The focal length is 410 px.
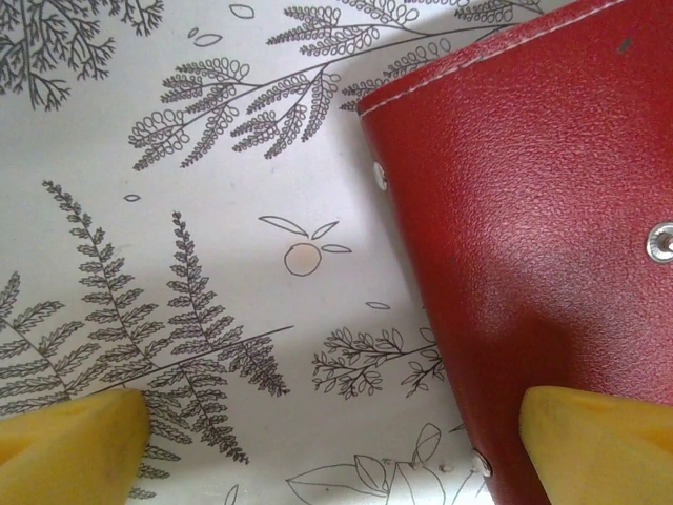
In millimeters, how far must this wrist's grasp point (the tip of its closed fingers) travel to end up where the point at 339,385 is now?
7

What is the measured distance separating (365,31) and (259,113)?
3.2cm

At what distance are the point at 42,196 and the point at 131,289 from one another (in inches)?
1.10

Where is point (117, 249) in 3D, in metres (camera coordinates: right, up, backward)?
(-0.051, 0.001, -0.092)

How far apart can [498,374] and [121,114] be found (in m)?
0.10

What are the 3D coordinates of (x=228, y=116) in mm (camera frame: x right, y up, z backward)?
(-25, 31, -93)

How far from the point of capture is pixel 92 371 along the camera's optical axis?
9.3 centimetres

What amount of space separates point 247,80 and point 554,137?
0.07m

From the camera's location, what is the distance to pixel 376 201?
0.323 ft

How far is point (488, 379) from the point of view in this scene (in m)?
0.09

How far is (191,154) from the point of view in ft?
0.30

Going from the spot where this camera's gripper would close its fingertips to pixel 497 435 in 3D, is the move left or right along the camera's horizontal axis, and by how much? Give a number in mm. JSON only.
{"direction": "right", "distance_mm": 34}

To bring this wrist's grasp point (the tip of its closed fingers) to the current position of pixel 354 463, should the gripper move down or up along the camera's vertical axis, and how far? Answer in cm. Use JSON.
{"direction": "down", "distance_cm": 1.8}

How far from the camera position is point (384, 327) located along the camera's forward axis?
101 mm

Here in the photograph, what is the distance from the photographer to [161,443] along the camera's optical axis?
0.314 feet

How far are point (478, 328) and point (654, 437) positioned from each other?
0.109 ft

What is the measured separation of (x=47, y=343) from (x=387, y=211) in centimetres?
8.4

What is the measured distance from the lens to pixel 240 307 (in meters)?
0.10

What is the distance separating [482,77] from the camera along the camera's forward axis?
0.256 ft

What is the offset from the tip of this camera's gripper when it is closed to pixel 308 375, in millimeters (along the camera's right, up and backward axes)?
(-9, 5, -5)

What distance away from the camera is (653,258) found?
0.08 m

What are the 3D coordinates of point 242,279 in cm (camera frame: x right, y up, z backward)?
(-2.3, -0.6, -9.6)
